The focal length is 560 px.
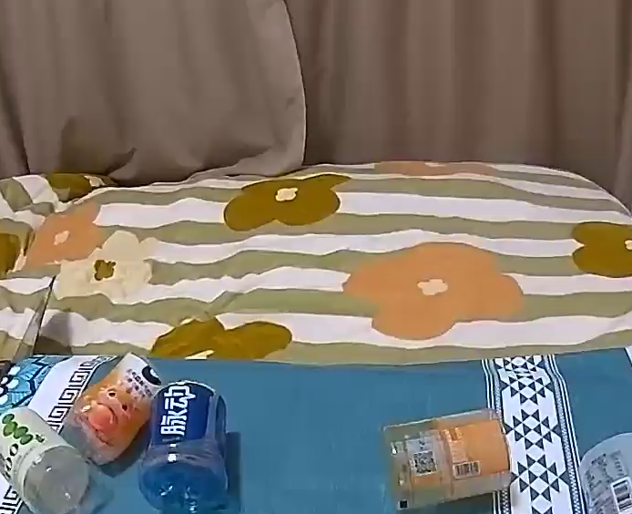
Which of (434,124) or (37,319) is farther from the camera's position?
(434,124)

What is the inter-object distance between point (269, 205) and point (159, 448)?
906 millimetres

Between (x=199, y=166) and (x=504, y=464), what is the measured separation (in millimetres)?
1382

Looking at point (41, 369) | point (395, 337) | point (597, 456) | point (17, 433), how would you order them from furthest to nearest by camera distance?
1. point (395, 337)
2. point (41, 369)
3. point (17, 433)
4. point (597, 456)

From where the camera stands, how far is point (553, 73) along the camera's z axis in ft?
4.491

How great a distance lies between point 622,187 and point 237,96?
3.429 ft

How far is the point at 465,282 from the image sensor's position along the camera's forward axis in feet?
3.009

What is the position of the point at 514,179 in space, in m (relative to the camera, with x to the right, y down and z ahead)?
(0.457, -0.199, 1.273)

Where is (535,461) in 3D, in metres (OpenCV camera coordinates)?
(0.165, 0.150, 0.376)

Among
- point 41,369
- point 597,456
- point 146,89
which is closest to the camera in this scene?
point 597,456

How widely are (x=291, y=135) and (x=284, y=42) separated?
0.777 feet

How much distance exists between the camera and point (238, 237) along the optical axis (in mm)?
1151

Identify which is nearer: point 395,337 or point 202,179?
point 395,337

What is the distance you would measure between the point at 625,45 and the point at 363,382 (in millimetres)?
1289

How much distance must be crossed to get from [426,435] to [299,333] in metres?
0.531

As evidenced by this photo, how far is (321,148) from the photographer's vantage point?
1547 millimetres

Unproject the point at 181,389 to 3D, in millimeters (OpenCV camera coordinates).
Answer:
(-103, 95, 408)

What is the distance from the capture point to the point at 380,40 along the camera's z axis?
4.572 ft

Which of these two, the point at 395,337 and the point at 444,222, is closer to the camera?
the point at 395,337

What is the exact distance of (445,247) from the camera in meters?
1.019

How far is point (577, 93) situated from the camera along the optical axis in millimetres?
1373

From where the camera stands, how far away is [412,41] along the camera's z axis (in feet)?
4.545

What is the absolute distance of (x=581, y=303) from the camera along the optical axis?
2.699 ft
